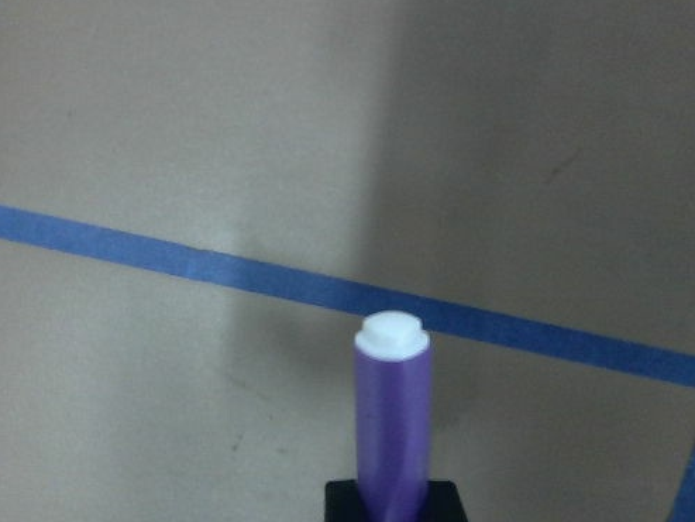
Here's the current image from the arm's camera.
1. How far off is the surface at column 640, row 220 from whoever took this picture, in centimeters?
about 19.4 cm
2. For this image, is the surface at column 385, row 127 less than 50 cm away from the camera?
yep
3. the depth at the surface at column 210, row 26, in centimeters?
about 18.4 cm
4. Give the depth of the surface at column 405, row 306 relative to the camera. (in centimeters)
about 19.8 cm
5. What's the range from the camera to the surface at column 471, row 86, in centimeters?
about 18.8 cm
6. Estimate the camera's range to the surface at column 210, row 193. (in centimeters)
about 19.2 cm
7. Looking at this photo, what's the depth of the surface at column 226, row 220, in centimeters?
about 19.3 cm
